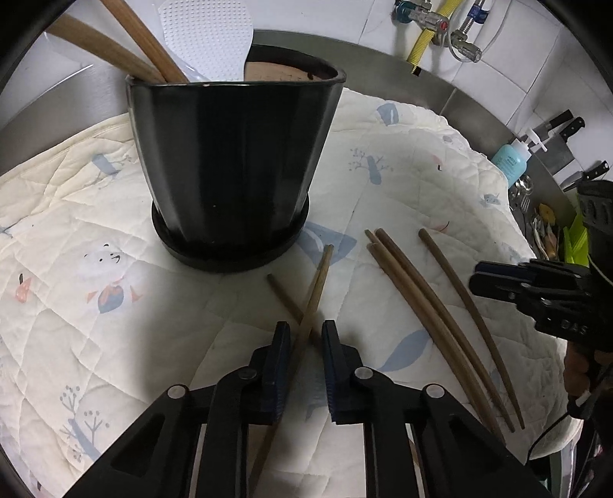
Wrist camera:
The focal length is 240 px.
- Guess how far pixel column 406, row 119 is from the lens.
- About 0.301 m.
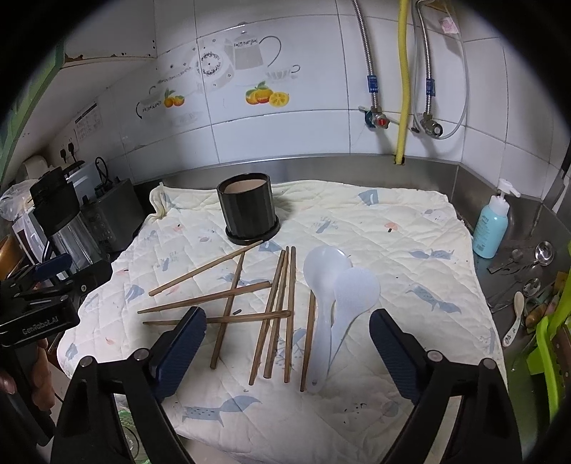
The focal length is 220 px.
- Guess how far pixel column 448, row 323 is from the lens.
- About 0.228 m.
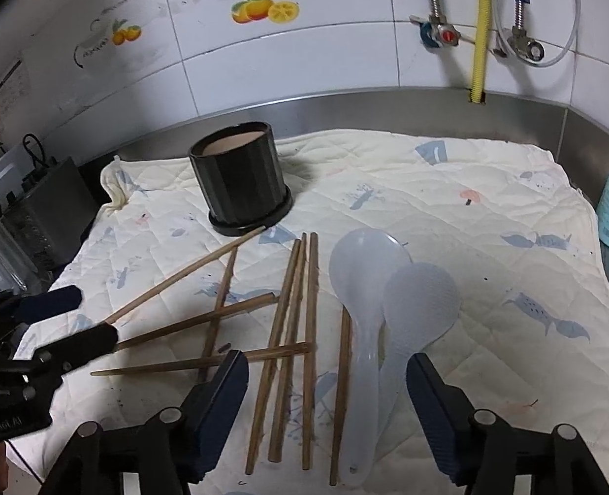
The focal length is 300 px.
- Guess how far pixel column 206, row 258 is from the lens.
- About 0.339 m.
